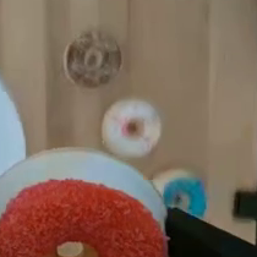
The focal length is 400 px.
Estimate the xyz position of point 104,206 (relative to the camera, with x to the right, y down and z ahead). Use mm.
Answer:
(-5, 16, 84)

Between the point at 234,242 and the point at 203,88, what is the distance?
0.947 feet

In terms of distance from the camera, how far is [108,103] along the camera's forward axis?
0.35m

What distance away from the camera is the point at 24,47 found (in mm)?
329

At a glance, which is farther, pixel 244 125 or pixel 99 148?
pixel 244 125

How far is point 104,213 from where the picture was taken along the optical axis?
0.08 m

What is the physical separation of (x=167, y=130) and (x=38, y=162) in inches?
10.80

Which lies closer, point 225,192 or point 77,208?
point 77,208

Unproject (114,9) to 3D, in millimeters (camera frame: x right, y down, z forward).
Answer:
(-13, -100, 345)

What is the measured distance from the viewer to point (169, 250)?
9.8 cm

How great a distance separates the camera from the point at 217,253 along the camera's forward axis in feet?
0.27

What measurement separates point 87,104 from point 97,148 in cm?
3.9

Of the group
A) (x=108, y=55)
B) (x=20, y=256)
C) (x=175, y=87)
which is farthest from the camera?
(x=175, y=87)

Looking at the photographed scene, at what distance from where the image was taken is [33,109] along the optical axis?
1.095 ft

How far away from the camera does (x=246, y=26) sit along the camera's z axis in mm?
371

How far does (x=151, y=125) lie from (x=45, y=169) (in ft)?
0.83

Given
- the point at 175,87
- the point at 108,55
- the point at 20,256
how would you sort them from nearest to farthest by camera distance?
the point at 20,256, the point at 108,55, the point at 175,87

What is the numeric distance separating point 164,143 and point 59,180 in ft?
0.92

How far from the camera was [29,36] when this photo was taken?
12.98 inches

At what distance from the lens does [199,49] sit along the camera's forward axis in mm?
363

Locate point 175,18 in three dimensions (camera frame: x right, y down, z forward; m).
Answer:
(0.037, -0.092, 0.357)

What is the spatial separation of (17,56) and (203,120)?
0.555ft

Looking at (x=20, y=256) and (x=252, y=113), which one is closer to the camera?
(x=20, y=256)
